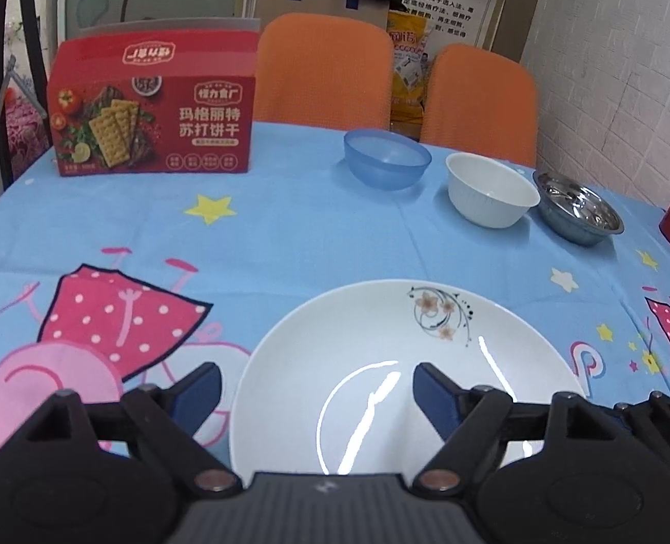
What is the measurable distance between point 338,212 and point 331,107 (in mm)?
613

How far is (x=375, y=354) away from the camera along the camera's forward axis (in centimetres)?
19.8

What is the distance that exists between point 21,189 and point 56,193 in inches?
2.37

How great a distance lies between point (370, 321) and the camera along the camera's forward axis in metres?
0.194

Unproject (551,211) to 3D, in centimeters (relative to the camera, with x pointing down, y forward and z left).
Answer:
(-7.4, 40.5, -26.1)

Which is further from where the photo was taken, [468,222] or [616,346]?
[468,222]

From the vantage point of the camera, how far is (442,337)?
0.202 m

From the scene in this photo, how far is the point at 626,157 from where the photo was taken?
752 mm

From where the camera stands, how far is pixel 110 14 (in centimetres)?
104.1

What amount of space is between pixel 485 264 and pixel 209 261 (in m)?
0.247

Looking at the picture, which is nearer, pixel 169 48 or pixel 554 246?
pixel 169 48

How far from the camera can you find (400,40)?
1.118 m

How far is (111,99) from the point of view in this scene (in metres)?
0.306

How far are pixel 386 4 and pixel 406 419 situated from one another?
3.982 ft

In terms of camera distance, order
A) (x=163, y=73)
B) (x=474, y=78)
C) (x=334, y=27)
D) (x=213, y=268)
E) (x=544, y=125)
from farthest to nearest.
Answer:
(x=544, y=125) > (x=474, y=78) > (x=334, y=27) > (x=163, y=73) > (x=213, y=268)

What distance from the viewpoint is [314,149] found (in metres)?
0.465

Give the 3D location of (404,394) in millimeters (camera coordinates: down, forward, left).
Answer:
(66, 196, -37)

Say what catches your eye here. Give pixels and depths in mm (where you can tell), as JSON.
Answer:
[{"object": "blue bowl", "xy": [387, 158]}, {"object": "white plate", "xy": [420, 345], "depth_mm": 201}, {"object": "red cracker box", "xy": [153, 125], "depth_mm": 336}, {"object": "white bowl", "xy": [492, 189]}, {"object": "blue cartoon-print table", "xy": [292, 233], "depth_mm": 327}, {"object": "steel bowl", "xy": [579, 209]}]
